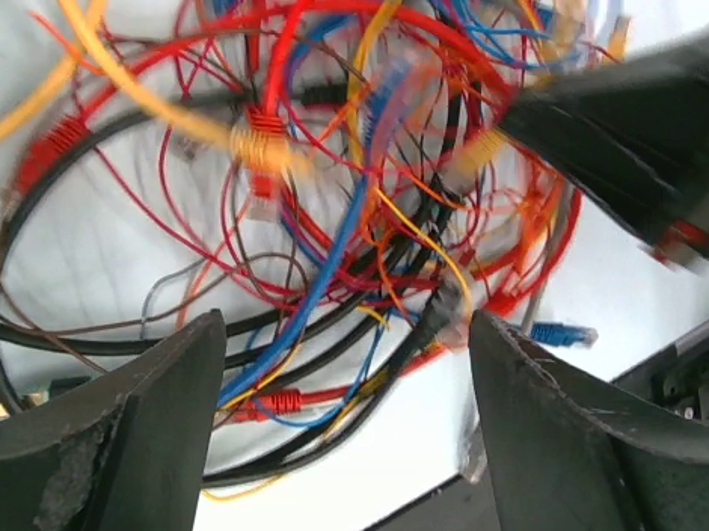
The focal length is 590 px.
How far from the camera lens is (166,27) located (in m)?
0.253

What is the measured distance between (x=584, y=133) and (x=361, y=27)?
128 mm

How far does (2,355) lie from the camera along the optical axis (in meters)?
0.234

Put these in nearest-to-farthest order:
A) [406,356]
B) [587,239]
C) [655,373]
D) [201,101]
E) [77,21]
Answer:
[77,21] → [201,101] → [406,356] → [587,239] → [655,373]

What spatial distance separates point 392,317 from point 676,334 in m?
0.265

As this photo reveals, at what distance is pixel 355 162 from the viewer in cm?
29.6

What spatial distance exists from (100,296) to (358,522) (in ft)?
0.609

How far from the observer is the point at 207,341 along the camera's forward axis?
0.130m

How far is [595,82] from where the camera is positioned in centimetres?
21.8

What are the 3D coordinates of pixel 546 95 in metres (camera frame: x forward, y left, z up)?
(0.229, -0.075, 0.067)

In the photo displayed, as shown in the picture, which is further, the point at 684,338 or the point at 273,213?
the point at 684,338

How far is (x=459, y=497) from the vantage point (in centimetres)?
35.8

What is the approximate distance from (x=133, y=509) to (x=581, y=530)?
2.51 inches

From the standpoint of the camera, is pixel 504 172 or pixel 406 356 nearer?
pixel 406 356

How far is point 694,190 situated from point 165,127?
0.211 meters

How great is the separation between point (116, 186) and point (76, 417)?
18.6 cm

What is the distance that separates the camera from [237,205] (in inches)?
10.78

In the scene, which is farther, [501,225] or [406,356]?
[501,225]

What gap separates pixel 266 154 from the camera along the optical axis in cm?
25.3

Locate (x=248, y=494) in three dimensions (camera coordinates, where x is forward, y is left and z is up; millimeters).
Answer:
(292, 53, -113)

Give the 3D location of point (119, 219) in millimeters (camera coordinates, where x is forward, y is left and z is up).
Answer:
(251, 101, 20)

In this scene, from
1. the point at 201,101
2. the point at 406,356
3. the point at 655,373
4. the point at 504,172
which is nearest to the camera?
the point at 201,101

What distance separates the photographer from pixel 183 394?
11.2 centimetres
